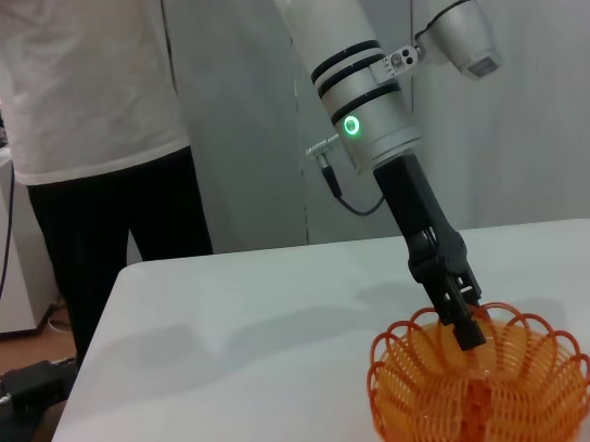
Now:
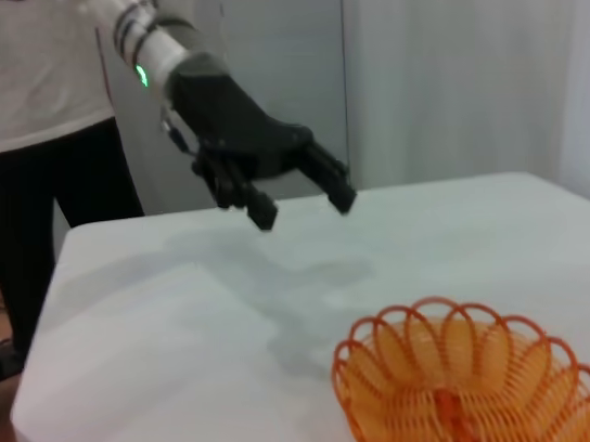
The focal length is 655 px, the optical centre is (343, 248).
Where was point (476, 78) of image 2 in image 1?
[551, 119]
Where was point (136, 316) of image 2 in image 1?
[177, 368]
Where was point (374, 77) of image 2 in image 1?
[445, 113]
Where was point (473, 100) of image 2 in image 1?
[547, 141]
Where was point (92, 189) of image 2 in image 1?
[159, 217]
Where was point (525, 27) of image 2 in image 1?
out of view
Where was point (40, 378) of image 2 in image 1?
[73, 433]
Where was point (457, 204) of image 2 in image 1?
[523, 258]
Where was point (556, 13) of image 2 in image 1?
out of view
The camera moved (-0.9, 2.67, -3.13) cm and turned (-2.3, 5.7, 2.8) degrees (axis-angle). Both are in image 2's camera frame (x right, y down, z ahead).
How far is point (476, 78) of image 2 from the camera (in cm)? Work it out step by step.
Same point in image 1: (551, 119)
Lens distortion: small
With the camera's turn undone = (551, 119) rotated by (2.3, -5.7, -2.8) degrees = (476, 87)
Parallax in y = 87 - 78 = 9 px, too small to triangulate
Depth ≈ 131.7 cm
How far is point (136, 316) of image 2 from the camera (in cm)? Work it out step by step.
Same point in image 1: (177, 368)
Lens distortion: small
With the camera's turn undone = (177, 368) rotated by (2.3, -5.7, -2.8) degrees = (113, 354)
Parallax in y = 354 - 316 = 38 px
Pixels from centre = 354 - 248 = 106 px
Depth = (focal length × move down - pixels from centre × move ahead) / parallax = (655 × 2.67 - 106 × (-3.13)) / 38 = (1748.85 - (-331.78)) / 38 = 2080.63 / 38 = 54.8 cm
